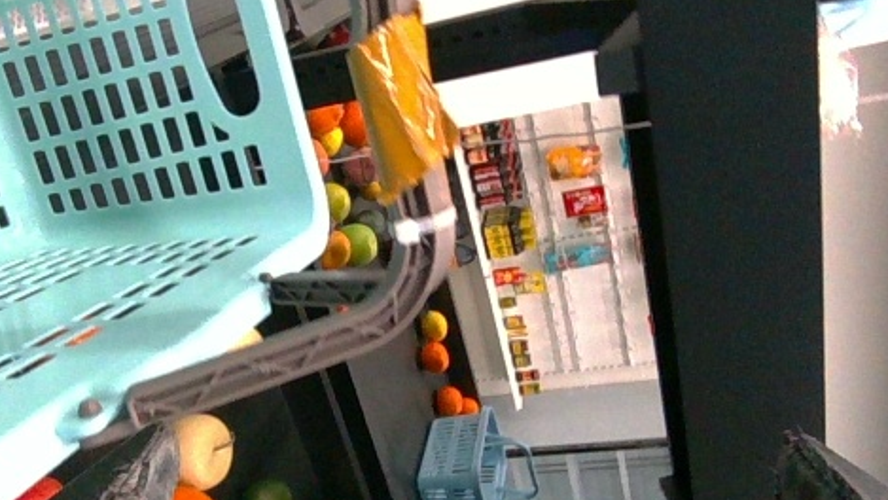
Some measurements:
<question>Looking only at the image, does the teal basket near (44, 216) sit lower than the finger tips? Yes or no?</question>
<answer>No</answer>
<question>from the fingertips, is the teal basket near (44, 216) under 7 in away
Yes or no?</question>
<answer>No</answer>
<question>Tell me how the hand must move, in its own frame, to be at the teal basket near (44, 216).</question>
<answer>Left: 9.3 in, down: 5.0 in and forward: 14.0 in</answer>
